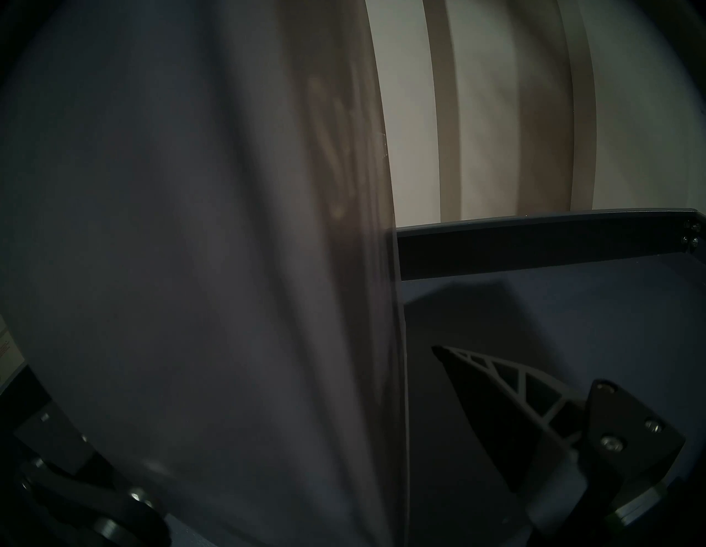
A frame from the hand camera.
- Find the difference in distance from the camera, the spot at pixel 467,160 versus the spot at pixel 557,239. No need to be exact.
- approximately 104 cm
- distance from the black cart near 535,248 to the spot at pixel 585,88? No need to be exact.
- approximately 147 cm
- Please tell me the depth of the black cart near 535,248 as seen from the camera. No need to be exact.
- approximately 24 cm
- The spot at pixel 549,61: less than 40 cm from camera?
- no
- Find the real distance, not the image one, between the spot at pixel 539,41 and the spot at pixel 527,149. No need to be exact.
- approximately 56 cm
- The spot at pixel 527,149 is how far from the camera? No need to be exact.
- approximately 123 cm
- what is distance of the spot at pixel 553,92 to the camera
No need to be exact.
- approximately 109 cm
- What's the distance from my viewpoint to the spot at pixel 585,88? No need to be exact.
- approximately 97 cm
